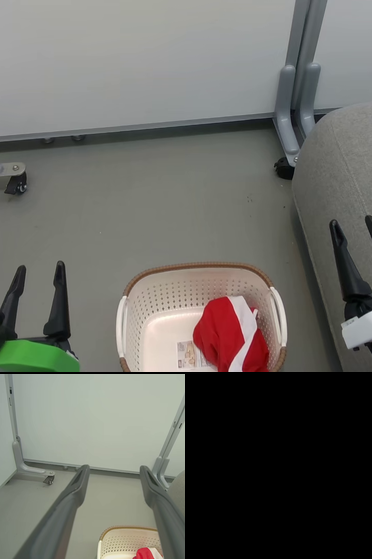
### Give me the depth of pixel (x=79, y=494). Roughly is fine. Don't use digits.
Nine centimetres.

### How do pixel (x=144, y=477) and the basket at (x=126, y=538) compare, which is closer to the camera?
Pixel (x=144, y=477).

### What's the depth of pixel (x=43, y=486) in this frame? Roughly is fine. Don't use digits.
Eighty-four centimetres.

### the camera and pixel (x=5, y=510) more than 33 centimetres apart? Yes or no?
Yes.

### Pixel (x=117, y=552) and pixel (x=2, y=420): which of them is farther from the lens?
Pixel (x=2, y=420).

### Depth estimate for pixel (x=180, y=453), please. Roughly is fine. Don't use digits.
Eighty-six centimetres.

